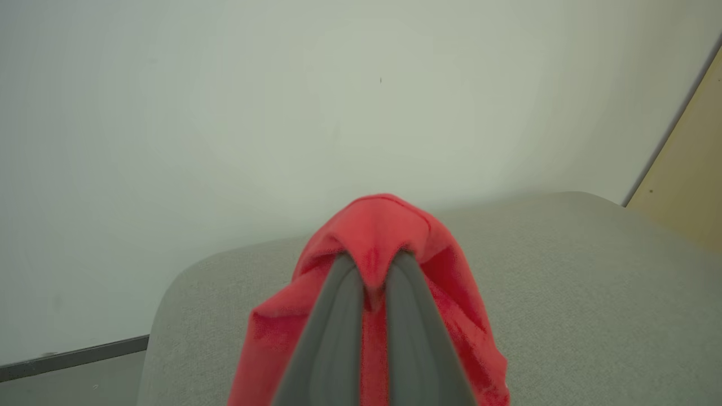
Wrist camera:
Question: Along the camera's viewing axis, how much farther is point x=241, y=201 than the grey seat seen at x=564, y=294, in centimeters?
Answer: Approx. 17.4 cm.

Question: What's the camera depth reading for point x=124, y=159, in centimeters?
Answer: Approx. 39.5 cm.

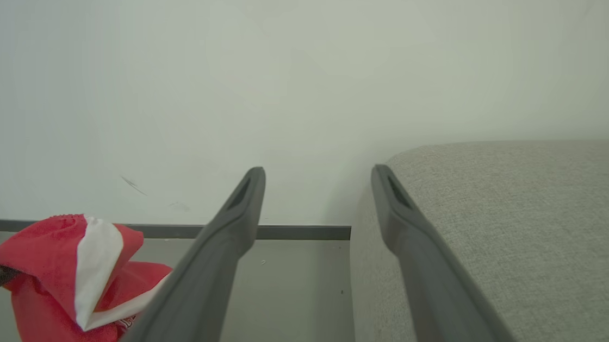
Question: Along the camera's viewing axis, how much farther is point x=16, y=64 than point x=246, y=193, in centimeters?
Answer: Approx. 31.9 cm.

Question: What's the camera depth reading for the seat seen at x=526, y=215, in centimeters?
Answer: Approx. 21.0 cm.

